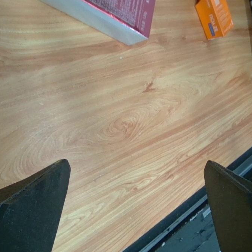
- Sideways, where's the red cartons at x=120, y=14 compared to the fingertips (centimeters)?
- The left-right offset of the red cartons at x=120, y=14 with respect to the end effector is 1.9 cm left.
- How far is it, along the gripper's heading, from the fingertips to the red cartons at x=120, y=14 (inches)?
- The forward distance from the fingertips along the tool axis to the red cartons at x=120, y=14 is 7.2 in.
